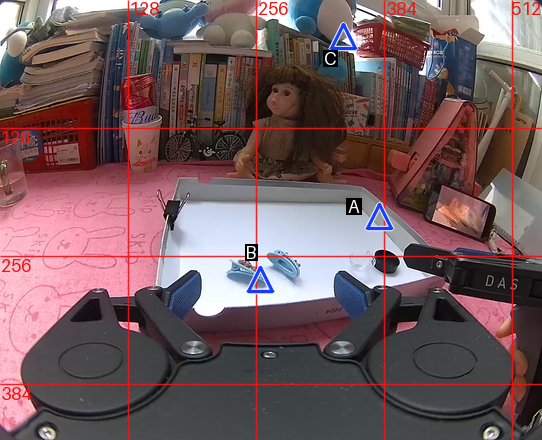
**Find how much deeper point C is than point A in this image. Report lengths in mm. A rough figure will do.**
154 mm

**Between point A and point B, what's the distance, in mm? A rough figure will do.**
234 mm

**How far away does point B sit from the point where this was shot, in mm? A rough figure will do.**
232 mm

